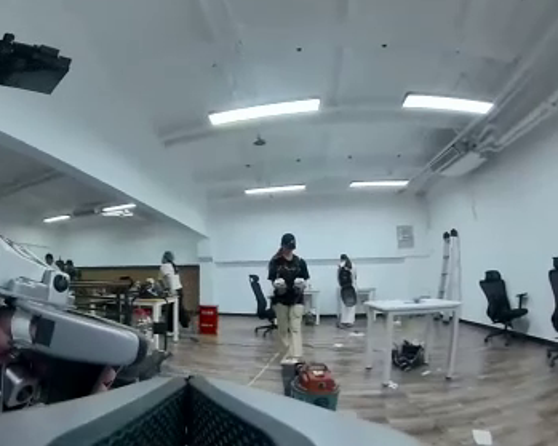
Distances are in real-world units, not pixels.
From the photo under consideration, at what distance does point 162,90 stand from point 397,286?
5843 mm

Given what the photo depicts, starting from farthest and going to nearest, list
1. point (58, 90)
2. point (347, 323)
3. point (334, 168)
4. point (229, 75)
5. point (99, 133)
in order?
point (334, 168), point (347, 323), point (229, 75), point (99, 133), point (58, 90)

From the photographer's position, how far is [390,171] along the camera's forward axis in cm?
554.1

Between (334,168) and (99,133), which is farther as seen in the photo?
(334,168)

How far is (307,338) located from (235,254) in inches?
100.26

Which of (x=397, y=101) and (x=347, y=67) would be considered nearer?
(x=347, y=67)

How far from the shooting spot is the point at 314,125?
13.410ft

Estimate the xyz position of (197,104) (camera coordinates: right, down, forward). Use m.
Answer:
(-1.114, -1.821, 3.376)

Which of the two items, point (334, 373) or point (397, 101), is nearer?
point (334, 373)

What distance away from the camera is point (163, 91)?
2993mm

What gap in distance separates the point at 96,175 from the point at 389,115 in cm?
421.7

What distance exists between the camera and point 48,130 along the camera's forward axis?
1.470 meters

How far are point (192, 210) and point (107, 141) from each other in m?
2.532

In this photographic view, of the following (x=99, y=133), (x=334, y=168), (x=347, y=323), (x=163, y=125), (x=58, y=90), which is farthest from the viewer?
(x=334, y=168)

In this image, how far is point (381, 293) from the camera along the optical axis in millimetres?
5381

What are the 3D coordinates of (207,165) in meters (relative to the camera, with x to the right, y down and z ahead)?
(-1.439, -1.237, 4.880)

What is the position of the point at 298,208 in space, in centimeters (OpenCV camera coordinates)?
(44.3, -33.1, 577.3)

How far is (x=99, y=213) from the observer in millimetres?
4773

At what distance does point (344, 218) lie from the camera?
18.849 feet

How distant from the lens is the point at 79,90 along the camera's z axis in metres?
1.841

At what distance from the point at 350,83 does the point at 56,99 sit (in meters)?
3.592

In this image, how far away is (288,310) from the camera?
3.075 meters

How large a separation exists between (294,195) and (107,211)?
4520 mm
